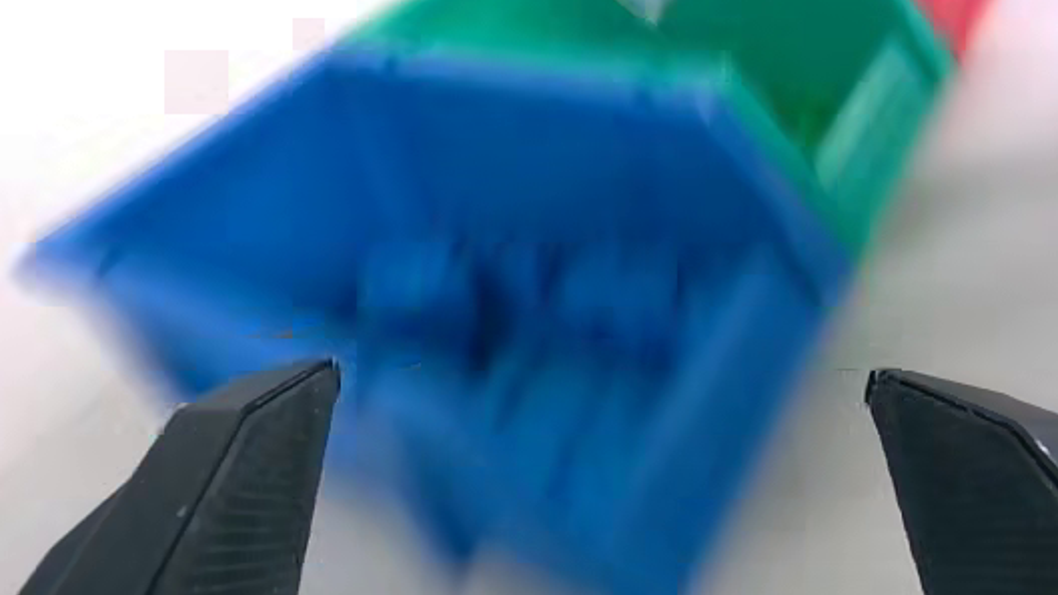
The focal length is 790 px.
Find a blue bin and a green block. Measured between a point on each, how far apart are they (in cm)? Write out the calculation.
Blue bin: pixel (570, 293), depth ≈ 22.7 cm
Green block: pixel (854, 119), depth ≈ 23.4 cm
Offset in the image plane ≈ 10.0 cm
Depth offset = 23.4 - 22.7 = 0.7 cm
Straight-line distance = √(offset in the image plane² + depth offset²) = √(10.0² + 0.7²) = 10.0 cm
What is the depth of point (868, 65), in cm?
28.1
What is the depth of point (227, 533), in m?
0.067
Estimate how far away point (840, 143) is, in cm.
22.7
